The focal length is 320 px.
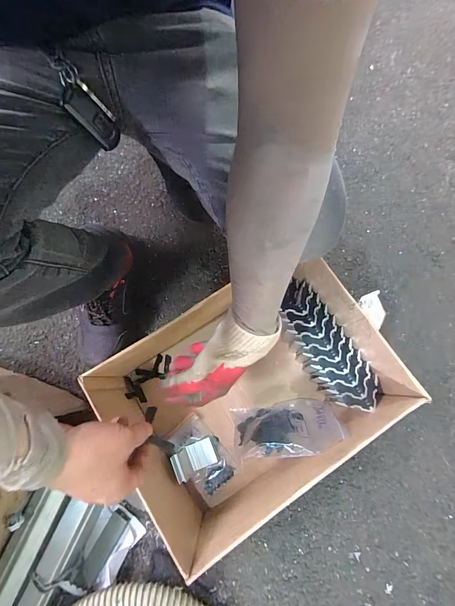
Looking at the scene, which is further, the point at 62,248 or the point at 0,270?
the point at 62,248

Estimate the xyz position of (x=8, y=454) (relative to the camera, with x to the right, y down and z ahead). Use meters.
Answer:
(-0.160, 0.111, 0.232)

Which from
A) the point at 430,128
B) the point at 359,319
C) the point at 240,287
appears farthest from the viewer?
the point at 430,128

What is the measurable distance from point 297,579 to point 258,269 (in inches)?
22.69

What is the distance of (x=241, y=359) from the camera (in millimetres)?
369

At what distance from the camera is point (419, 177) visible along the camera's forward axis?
0.743 meters

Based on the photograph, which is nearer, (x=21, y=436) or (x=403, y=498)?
(x=21, y=436)

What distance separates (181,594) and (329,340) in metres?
0.476

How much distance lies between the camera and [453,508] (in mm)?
569

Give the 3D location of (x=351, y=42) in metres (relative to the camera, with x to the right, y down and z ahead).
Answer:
(0.084, -0.176, 0.214)

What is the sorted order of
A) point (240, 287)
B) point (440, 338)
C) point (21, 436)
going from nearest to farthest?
point (21, 436)
point (240, 287)
point (440, 338)

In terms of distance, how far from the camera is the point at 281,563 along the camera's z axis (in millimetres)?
558

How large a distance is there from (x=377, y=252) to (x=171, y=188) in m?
0.467

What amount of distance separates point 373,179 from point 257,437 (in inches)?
24.92

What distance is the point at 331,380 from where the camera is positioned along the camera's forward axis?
1.727ft

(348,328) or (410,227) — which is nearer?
(348,328)

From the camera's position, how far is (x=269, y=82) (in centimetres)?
24.0

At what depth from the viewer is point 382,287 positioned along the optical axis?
0.663 metres

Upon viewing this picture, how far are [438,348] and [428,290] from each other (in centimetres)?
12.2

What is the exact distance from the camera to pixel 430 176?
748mm

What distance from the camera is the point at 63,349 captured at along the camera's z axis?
0.666 meters

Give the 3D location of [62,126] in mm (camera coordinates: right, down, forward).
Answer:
(-180, -192, 344)

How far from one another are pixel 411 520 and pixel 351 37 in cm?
71.6
